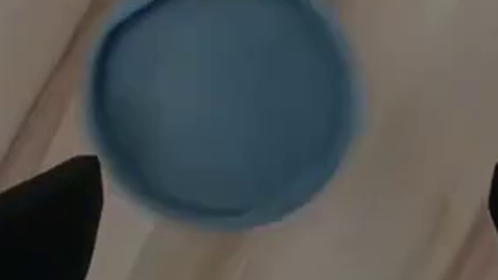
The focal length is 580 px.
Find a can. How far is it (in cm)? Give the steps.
Pixel: (224, 91)
Edges: (95, 51), (352, 137)
Span in the image = sqrt((352 - 95)**2 + (137 - 51)**2) = 271 px
True span ~ 6.3 cm
Depth = focal length * true span / span in the image = 580 * 6.3 / 271 = 13.5 cm
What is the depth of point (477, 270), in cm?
19.0
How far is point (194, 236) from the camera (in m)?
0.19
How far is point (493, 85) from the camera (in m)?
0.19
